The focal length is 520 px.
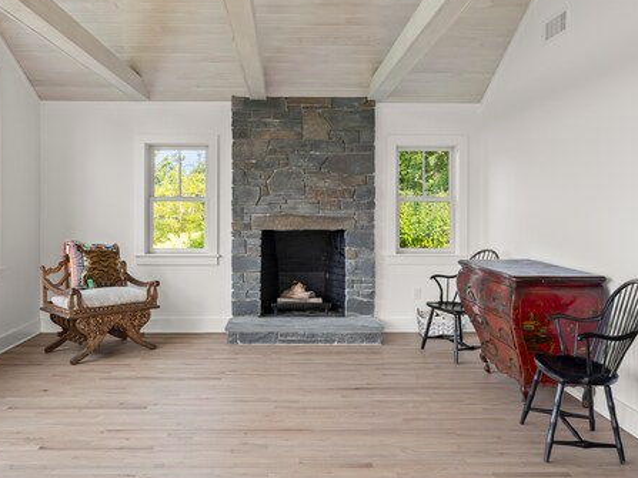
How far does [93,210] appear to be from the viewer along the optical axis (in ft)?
17.6

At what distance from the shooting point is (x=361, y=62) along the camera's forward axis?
494 centimetres

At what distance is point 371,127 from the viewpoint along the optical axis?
5.46 metres

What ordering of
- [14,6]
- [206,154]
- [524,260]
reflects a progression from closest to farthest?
[14,6], [524,260], [206,154]

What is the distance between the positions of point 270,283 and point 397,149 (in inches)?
79.0

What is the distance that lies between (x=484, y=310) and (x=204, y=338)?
109 inches

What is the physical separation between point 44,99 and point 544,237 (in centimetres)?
494

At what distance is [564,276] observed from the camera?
11.1ft

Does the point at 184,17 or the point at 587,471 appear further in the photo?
the point at 184,17

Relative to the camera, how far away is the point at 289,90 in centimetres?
530

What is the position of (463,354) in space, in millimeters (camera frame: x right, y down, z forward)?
(1297, 1038, 4810)

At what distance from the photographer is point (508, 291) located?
135 inches

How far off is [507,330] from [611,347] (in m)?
0.63

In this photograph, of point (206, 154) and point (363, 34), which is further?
point (206, 154)

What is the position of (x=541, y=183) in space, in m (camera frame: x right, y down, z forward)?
(1.78, -0.45, 4.21)

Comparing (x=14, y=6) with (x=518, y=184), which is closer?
(x=14, y=6)

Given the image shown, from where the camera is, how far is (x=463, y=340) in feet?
17.1

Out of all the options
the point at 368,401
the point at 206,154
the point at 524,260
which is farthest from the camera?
the point at 206,154

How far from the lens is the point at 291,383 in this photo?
3.97m

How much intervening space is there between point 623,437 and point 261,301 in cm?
342

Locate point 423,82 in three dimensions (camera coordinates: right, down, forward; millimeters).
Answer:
(1046, -1584, 5216)

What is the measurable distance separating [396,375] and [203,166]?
295cm

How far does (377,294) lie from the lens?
5612mm
